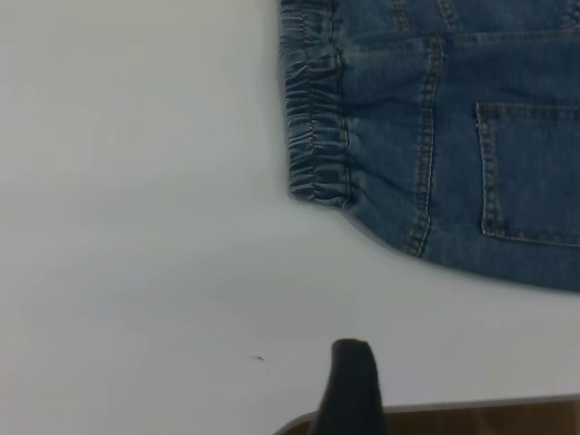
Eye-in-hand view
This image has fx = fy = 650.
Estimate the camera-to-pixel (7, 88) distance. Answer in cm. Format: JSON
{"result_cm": 42.5}

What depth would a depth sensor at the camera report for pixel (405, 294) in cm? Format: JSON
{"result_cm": 37.4}

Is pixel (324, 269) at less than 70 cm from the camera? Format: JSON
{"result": true}

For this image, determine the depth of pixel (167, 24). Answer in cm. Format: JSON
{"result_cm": 45.7}

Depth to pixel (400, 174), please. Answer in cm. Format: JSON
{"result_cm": 40.2}

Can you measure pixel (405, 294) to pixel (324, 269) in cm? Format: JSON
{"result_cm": 4.8}

